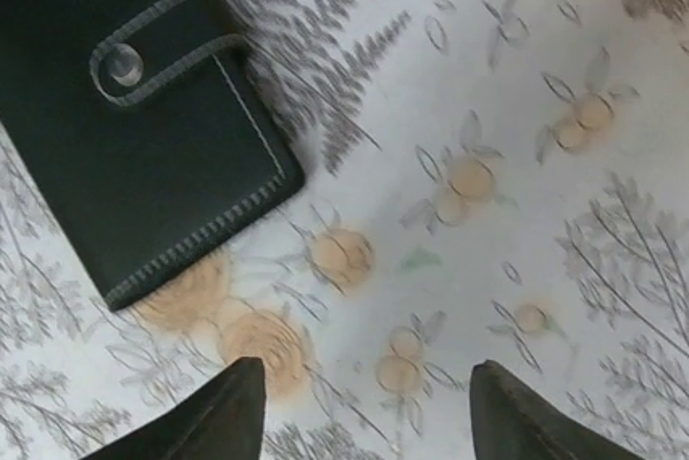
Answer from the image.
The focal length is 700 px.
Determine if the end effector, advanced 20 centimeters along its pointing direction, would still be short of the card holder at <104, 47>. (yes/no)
no
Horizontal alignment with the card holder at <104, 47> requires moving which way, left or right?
Left, as far as I can tell.
